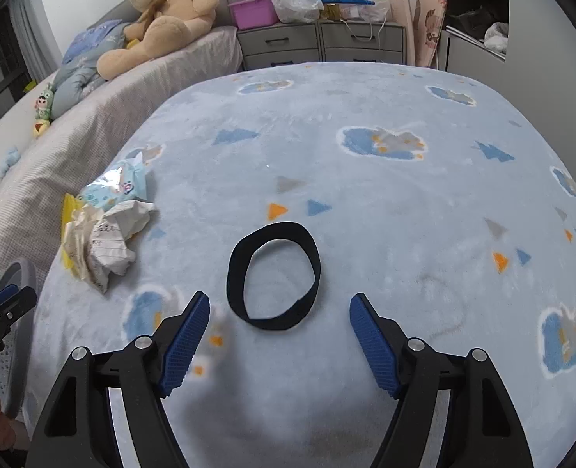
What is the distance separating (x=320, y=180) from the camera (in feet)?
0.60

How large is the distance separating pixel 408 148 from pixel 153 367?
0.789ft

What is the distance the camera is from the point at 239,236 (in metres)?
0.16

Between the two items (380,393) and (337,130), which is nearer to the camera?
(380,393)

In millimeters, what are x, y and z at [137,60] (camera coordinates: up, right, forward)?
(855, -729, 761)

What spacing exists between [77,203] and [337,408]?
0.837 ft

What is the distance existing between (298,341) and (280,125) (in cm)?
21.3

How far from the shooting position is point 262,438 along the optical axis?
0.09 m

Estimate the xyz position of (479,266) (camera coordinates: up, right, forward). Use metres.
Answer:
(-0.021, 0.128, 0.120)

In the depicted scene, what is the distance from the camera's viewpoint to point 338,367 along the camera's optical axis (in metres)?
0.11

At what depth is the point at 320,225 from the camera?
15.9 centimetres

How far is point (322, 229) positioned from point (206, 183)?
115mm

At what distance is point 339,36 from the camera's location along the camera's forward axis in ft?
3.06

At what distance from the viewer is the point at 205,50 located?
78.2 centimetres

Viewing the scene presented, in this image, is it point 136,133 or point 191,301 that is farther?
point 136,133

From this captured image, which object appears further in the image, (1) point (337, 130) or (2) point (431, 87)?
(2) point (431, 87)

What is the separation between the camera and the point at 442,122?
0.706 feet
